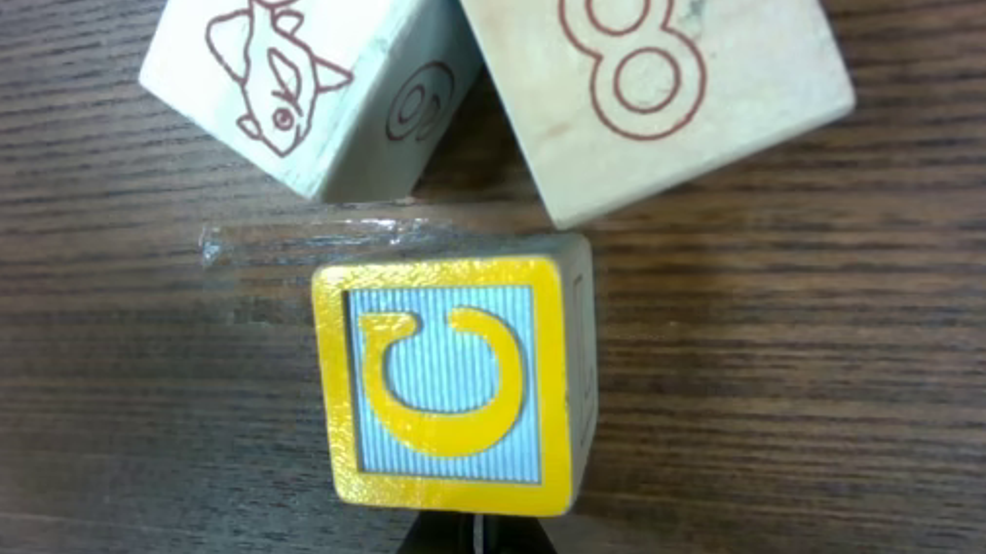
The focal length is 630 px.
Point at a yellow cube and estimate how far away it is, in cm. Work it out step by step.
Pixel: (455, 332)
Opposite edges: (450, 255), (469, 512)
Span in pixels = √((469 − 450)² + (512 − 255)²) = 258 px
Real span ≈ 2.9 cm
Depth = focal length × real span ÷ span in pixels = 630 × 2.9 ÷ 258 = 7.1 cm
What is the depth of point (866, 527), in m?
0.089
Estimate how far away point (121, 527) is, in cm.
12.8
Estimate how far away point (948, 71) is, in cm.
7.9
